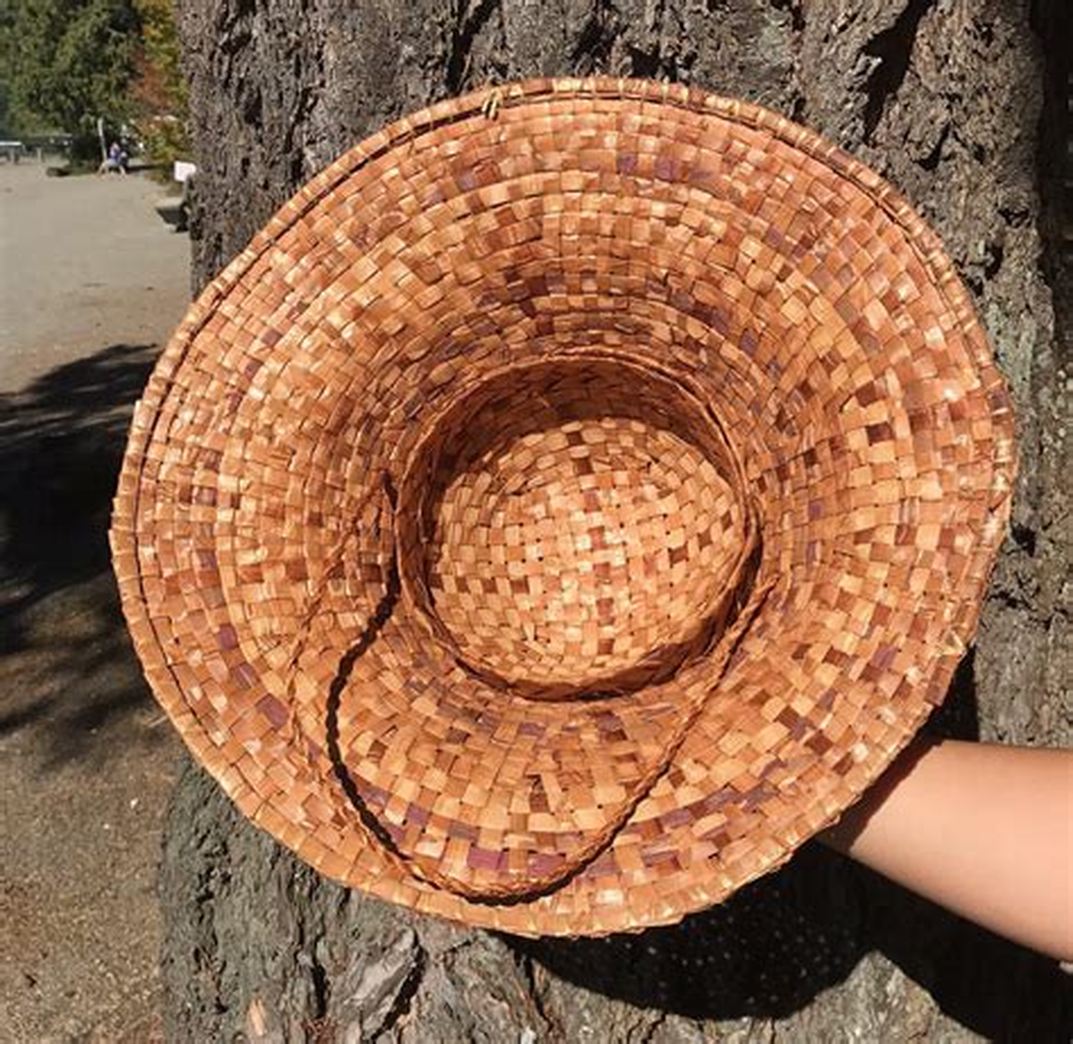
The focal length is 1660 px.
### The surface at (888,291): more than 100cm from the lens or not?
Nope

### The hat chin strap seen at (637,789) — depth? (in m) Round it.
I'd estimate 0.70m.

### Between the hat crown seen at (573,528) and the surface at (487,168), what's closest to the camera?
That would be the surface at (487,168).

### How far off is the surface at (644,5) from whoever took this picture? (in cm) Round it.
The depth is 78cm.

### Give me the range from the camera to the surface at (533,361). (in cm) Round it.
Roughly 81cm from the viewpoint.

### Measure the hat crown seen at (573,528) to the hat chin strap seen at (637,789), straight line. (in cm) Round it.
Straight line: 26cm.

